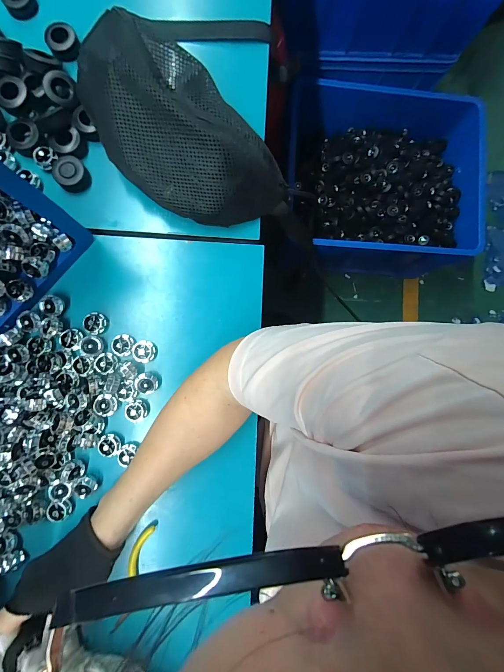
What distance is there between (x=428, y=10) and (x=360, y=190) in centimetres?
43.9

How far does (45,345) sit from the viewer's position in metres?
0.348

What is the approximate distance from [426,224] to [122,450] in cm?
99.2

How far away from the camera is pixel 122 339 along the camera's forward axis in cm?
35.3

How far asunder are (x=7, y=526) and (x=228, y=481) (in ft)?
0.823

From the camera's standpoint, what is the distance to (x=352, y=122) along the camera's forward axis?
1.006 m

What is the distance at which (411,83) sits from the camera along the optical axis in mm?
929

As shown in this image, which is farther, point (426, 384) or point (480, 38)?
point (480, 38)

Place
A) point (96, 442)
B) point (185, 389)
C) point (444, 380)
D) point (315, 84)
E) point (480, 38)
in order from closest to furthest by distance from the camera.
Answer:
point (444, 380) < point (185, 389) < point (96, 442) < point (315, 84) < point (480, 38)

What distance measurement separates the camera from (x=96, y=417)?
34.2 cm

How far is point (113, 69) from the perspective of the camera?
295mm

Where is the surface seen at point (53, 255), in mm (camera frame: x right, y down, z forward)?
(-224, -91, 336)

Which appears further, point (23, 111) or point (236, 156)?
point (23, 111)

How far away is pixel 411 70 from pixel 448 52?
93mm

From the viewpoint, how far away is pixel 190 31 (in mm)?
359

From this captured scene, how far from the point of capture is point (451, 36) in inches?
32.20

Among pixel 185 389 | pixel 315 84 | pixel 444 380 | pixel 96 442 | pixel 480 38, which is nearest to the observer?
pixel 444 380

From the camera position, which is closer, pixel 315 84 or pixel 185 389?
pixel 185 389

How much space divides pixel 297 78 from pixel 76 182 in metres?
0.776

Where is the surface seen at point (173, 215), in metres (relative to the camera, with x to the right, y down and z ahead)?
(-0.098, -0.150, 0.372)

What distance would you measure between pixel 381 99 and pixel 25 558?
1377 millimetres

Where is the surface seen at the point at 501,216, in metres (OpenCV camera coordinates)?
(1.015, -0.486, 1.218)

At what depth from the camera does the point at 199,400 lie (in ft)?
0.963
